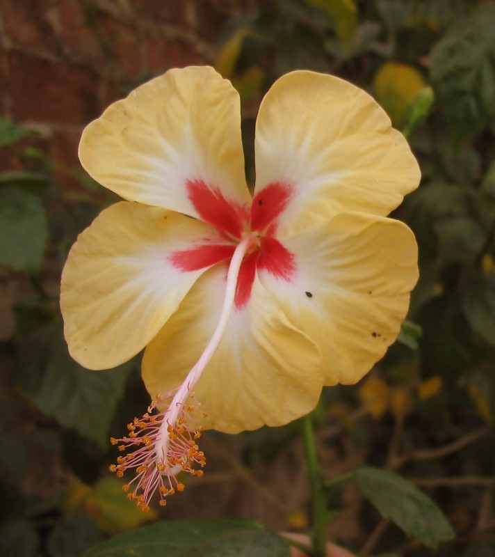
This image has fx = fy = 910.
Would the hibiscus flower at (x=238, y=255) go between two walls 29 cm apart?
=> Yes
